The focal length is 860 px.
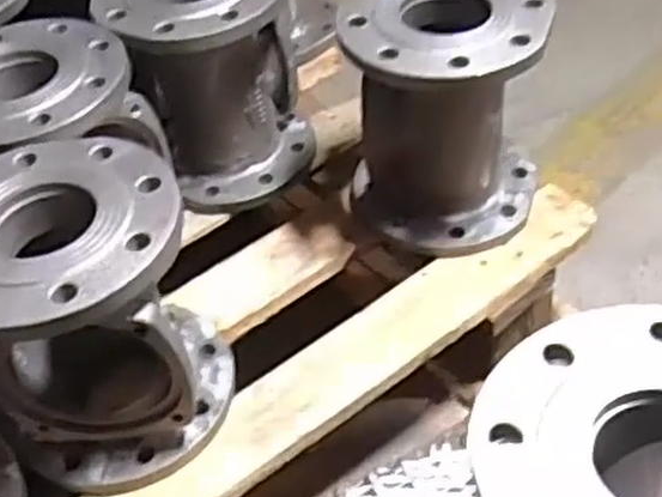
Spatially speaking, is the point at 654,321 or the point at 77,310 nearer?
the point at 654,321

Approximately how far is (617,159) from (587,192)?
2.97 inches

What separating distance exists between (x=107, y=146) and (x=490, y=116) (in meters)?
0.354

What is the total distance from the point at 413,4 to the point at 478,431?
0.476 metres

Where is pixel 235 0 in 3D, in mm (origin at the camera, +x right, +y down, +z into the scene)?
(-90, -235, 823)

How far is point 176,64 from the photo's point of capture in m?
0.893

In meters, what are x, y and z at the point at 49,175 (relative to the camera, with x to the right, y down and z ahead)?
(-0.214, -0.056, 0.665)

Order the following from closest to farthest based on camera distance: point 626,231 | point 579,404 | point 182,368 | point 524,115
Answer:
point 579,404, point 182,368, point 626,231, point 524,115

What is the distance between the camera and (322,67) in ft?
3.741

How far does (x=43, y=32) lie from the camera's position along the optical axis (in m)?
0.810

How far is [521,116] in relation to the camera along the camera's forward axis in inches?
51.29

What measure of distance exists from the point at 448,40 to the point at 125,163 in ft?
0.963

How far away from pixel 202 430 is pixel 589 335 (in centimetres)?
38.0

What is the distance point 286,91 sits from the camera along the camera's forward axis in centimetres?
97.2

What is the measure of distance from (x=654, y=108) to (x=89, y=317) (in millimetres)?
966

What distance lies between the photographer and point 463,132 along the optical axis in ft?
2.701

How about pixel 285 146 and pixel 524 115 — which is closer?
pixel 285 146

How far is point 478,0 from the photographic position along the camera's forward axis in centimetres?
78.2

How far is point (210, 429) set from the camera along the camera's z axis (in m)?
0.732

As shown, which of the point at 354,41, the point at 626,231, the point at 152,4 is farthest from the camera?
the point at 626,231

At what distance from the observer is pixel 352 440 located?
873 millimetres

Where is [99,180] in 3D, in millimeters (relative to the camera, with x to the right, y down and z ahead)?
(-173, -51, 650)

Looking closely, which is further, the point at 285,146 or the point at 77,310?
the point at 285,146
